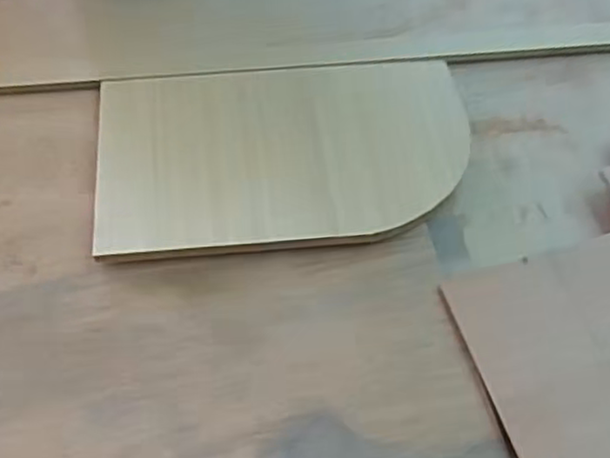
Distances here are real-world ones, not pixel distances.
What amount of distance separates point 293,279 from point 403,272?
15.1 centimetres

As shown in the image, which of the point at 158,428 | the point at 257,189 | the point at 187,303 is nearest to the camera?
the point at 158,428

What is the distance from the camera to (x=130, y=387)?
868mm

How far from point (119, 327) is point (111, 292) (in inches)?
2.14

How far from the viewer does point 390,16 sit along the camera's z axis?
134.1 cm

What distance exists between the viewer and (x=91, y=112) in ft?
3.654

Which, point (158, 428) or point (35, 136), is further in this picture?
point (35, 136)

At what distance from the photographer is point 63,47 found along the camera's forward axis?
1.252 m

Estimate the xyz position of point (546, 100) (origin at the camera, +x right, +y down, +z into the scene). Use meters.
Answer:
(0.399, -0.210, 1.195)

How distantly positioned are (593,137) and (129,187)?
725 mm

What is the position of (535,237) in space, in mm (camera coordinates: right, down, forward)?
(341, 14, 1052)

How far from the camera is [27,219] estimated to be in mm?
1008

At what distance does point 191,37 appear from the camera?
1332 mm

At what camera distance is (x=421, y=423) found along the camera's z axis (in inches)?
34.23

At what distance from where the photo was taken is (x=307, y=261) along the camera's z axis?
975mm

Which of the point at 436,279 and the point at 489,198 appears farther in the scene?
the point at 489,198

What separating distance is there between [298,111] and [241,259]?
0.907 ft

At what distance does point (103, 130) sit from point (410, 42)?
0.601 meters

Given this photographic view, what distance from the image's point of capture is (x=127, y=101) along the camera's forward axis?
3.678 feet

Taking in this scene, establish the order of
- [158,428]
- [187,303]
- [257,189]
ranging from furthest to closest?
[257,189] > [187,303] > [158,428]

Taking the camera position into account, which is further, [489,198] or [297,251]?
[489,198]

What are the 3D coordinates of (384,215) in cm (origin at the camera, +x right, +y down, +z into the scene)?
(11.2, -1.8, 100.1)

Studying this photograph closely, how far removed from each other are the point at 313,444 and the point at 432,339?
20.9cm
